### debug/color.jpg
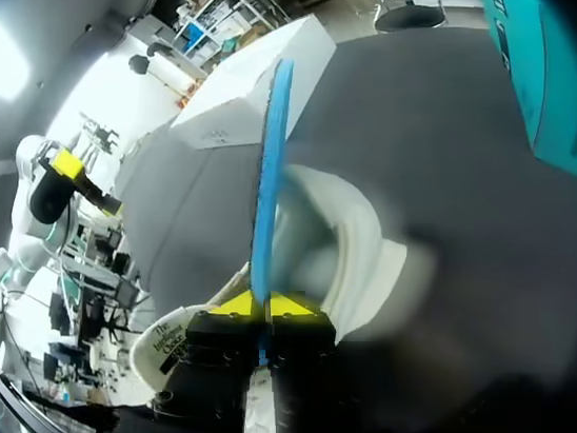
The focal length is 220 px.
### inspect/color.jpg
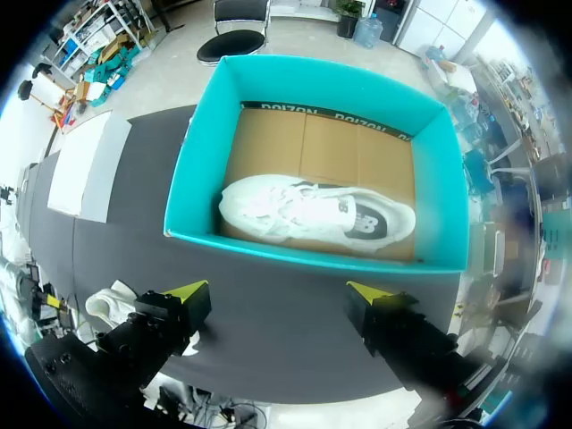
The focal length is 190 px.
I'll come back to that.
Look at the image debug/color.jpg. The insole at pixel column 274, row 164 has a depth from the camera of 9.3 centimeters.
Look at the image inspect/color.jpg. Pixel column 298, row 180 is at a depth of 29.1 centimeters.
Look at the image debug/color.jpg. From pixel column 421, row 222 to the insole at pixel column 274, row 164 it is 15.2 centimeters.
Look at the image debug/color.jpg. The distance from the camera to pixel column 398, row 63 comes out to 25.9 centimeters.
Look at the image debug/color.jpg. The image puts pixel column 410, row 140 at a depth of 20.8 centimeters.
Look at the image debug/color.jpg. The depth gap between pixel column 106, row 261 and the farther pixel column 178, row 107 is 142.7 centimeters.
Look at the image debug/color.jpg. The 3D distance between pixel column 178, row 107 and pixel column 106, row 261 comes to 343.7 centimeters.
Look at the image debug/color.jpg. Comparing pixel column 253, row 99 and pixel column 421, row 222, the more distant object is pixel column 253, row 99.
